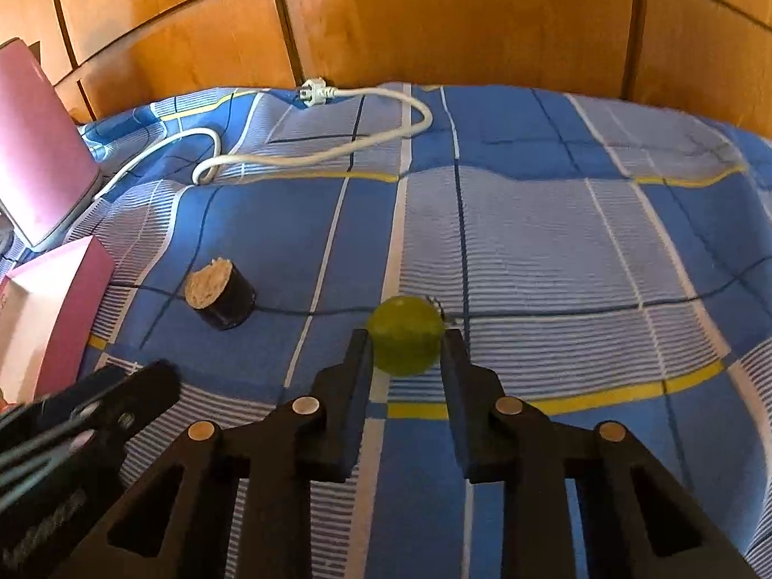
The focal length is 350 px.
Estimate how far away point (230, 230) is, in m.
0.209
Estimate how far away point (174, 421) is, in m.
0.124
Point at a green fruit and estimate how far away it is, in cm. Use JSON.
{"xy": [405, 327], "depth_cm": 12.6}
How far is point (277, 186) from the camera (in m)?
0.234
